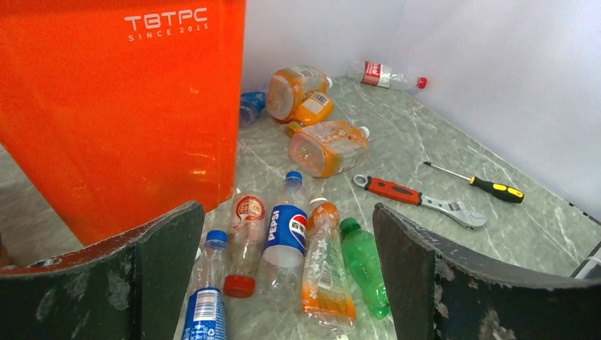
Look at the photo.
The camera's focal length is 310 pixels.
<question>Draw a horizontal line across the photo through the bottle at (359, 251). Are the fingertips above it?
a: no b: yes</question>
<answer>b</answer>
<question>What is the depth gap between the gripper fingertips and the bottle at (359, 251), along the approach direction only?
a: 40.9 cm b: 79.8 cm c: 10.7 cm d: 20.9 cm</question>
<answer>c</answer>
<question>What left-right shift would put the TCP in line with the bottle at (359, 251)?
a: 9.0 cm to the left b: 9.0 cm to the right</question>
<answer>b</answer>
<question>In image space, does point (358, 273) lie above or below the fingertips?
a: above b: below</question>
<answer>b</answer>
